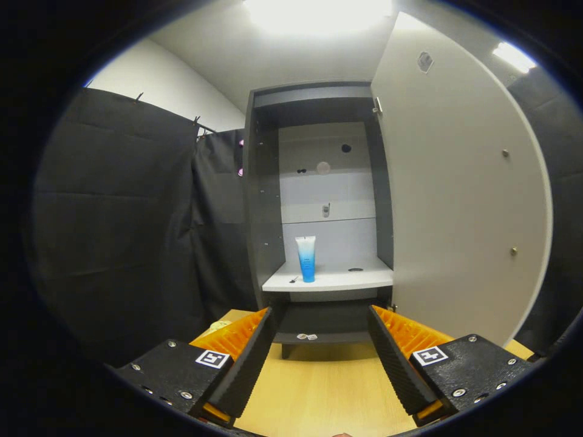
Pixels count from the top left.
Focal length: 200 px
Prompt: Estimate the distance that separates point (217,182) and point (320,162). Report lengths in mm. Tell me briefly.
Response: Best guess: 690 mm.

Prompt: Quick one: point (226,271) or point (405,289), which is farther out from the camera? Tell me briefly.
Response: Looks like point (226,271).

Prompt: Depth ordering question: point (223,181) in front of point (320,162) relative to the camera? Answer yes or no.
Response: no

